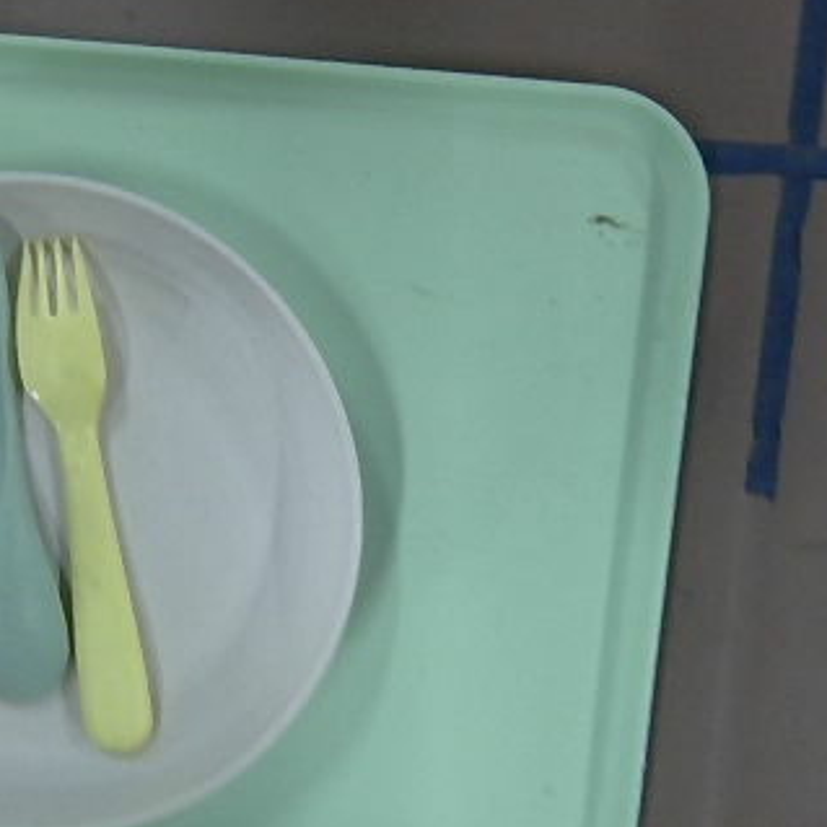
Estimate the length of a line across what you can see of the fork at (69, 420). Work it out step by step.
Actual size ≈ 16.0 cm
Edges: (45, 240), (115, 752)
Apparent size = √((115 − 45)² + (752 − 240)²) = 517 px
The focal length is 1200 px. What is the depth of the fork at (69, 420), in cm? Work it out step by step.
Depth = focal length × actual size ÷ apparent size = 1200 × 16.0 ÷ 517 = 37.1 cm
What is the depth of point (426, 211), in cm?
37.1
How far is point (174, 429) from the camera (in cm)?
37.8
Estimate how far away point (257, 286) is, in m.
0.355
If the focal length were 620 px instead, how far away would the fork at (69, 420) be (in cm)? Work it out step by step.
Depth = focal length × actual size ÷ apparent size = 620 × 16.0 ÷ 517 = 19.2 cm
